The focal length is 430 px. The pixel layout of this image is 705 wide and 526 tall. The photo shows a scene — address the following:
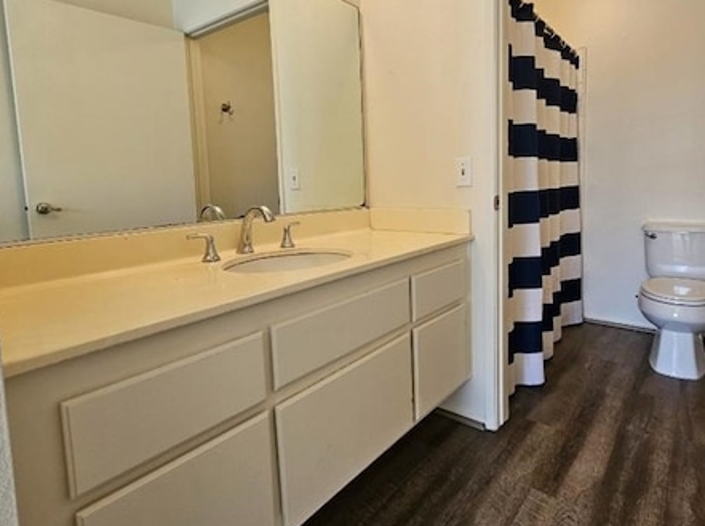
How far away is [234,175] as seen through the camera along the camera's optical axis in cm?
155

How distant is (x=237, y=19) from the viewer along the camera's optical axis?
1.50m

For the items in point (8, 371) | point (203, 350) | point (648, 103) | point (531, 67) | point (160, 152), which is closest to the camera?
point (8, 371)

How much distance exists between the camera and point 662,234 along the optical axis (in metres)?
2.26

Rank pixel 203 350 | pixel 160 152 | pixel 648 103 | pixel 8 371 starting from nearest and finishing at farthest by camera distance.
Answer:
1. pixel 8 371
2. pixel 203 350
3. pixel 160 152
4. pixel 648 103

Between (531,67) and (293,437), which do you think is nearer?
(293,437)

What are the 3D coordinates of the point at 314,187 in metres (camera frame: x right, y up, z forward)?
(-0.16, 0.33, 1.82)

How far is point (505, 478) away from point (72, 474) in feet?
4.15

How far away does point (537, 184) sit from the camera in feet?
6.32

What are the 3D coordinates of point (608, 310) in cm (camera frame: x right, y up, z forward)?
(166, -30, 270)

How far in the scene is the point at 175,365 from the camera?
84 cm

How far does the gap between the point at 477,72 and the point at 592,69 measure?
1.52 m

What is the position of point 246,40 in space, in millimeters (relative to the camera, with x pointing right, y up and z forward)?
(-380, 813, 1534)

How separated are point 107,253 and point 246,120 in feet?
2.18

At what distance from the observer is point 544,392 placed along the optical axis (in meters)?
1.99

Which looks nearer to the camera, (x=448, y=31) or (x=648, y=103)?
(x=448, y=31)

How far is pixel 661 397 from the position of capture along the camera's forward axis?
1868mm

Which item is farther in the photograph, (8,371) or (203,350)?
(203,350)

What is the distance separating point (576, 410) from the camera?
1.83 m

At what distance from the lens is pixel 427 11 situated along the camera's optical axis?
1617 mm

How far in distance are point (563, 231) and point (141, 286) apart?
2257 mm

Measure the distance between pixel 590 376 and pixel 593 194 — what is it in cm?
118

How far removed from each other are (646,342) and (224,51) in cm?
264
